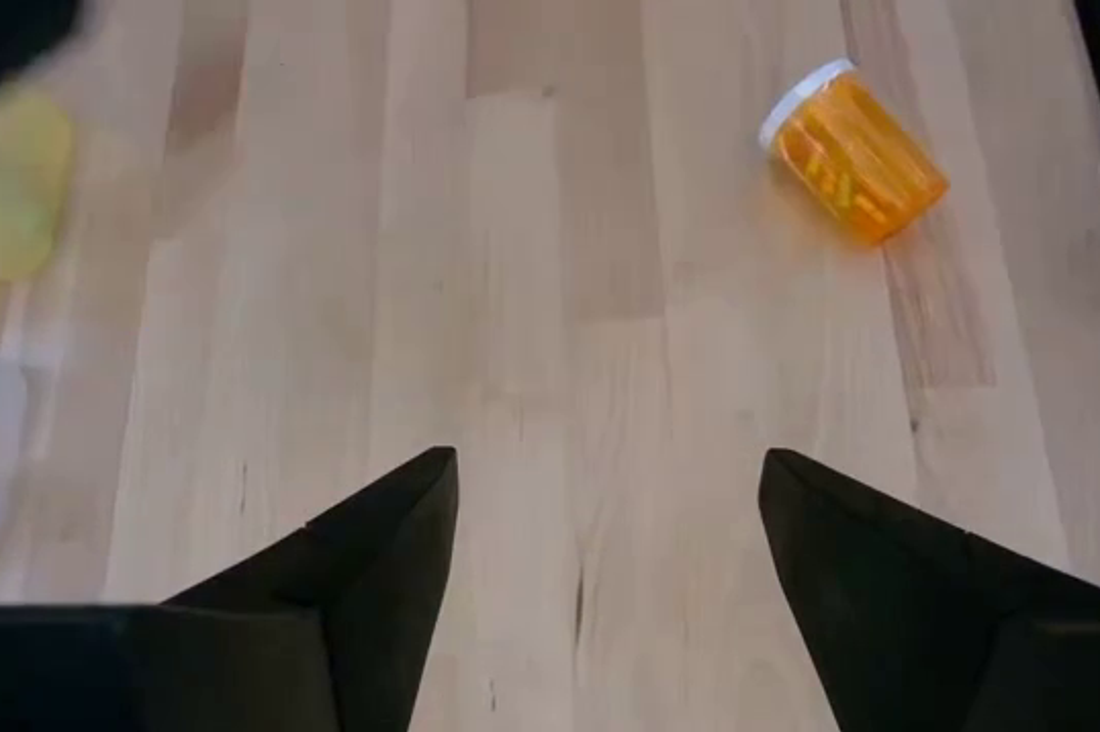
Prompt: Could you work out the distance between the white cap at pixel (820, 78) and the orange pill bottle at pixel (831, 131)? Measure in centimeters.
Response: Straight line: 2.1 centimeters.

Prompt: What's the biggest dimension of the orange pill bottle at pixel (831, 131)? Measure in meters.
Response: Approximately 0.071 meters.

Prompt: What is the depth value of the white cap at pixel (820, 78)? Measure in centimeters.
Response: 26.1 centimeters, roughly.

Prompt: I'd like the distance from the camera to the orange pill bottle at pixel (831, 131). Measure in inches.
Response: Somewhere near 10.4 inches.

